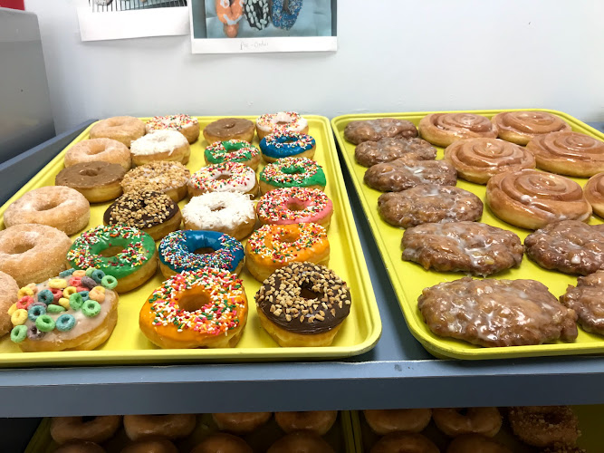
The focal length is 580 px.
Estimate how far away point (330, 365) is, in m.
0.472
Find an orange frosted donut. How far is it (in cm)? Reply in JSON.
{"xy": [285, 247], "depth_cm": 58.3}
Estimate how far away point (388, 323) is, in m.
0.529
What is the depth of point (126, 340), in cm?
51.4
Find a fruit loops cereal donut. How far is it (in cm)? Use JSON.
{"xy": [65, 312], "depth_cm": 50.1}
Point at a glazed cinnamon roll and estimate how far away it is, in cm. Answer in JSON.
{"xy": [535, 198], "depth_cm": 65.7}
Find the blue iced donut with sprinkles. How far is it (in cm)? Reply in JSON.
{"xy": [195, 261], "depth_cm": 56.8}
